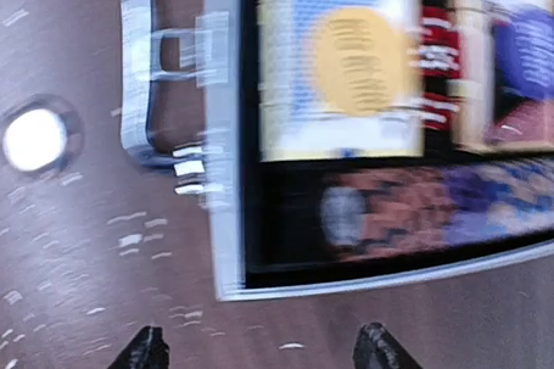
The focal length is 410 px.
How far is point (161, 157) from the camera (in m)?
0.183
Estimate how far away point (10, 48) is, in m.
0.172
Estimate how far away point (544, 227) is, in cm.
17.2
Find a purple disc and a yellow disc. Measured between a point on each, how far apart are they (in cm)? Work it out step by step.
Purple disc: at (535, 54), depth ~ 16.6 cm
Yellow disc: at (362, 73), depth ~ 16.4 cm
Gap in the image plane ~ 9.2 cm
Depth gap = 16.6 - 16.4 = 0.2 cm
Total distance = sqrt(gap in the image plane**2 + depth gap**2) = sqrt(9.2**2 + 0.2**2) = 9.2 cm
